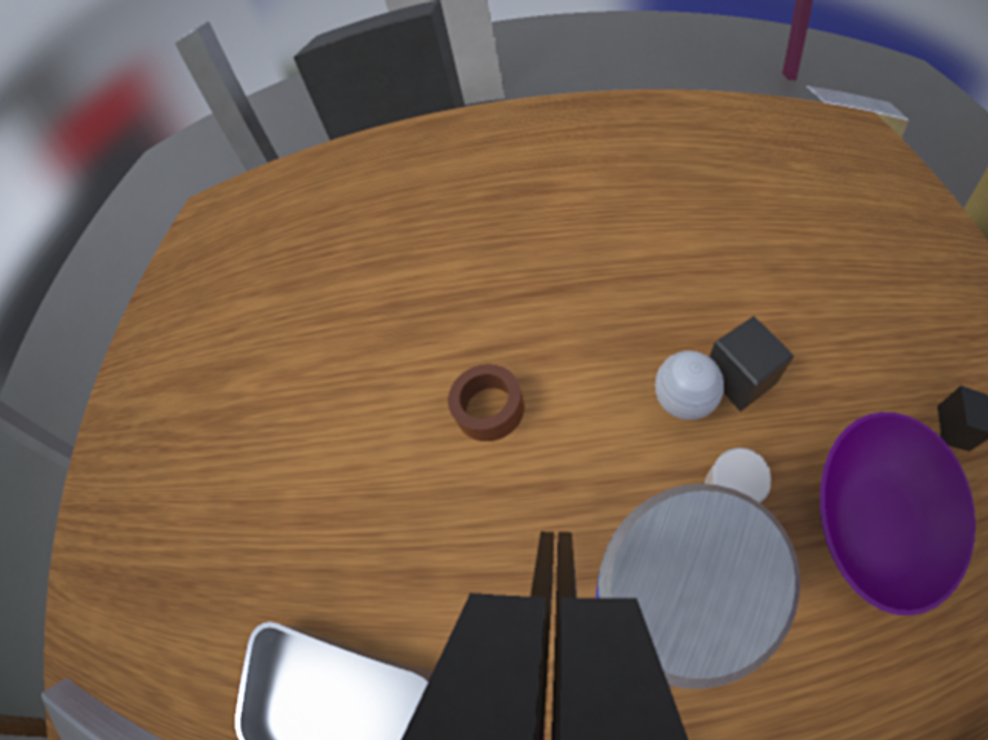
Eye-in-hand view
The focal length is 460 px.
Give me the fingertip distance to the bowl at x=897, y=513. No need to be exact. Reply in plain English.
From the end effector fingertips to the bowl at x=897, y=513 it is 25 centimetres.
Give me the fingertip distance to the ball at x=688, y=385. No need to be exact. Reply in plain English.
From the end effector fingertips to the ball at x=688, y=385 it is 15 centimetres.
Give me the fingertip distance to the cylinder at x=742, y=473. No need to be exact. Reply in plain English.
From the end effector fingertips to the cylinder at x=742, y=473 it is 15 centimetres.
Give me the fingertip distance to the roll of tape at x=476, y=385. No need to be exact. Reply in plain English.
From the end effector fingertips to the roll of tape at x=476, y=385 it is 18 centimetres.
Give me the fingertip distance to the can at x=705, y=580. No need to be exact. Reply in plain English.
From the end effector fingertips to the can at x=705, y=580 it is 5 centimetres.
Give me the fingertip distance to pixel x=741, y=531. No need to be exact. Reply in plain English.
From the end effector fingertips to pixel x=741, y=531 it is 7 centimetres.
